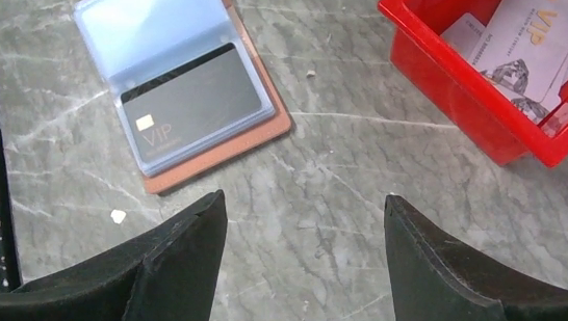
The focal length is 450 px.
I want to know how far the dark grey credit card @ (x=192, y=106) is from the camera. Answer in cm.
30.2 centimetres
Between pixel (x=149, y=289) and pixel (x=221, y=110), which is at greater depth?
pixel (x=221, y=110)
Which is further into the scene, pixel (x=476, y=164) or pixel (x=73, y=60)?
pixel (x=73, y=60)
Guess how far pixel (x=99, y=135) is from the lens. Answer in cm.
32.4 centimetres
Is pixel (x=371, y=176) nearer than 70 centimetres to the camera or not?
yes
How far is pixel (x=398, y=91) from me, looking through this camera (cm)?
29.7 centimetres
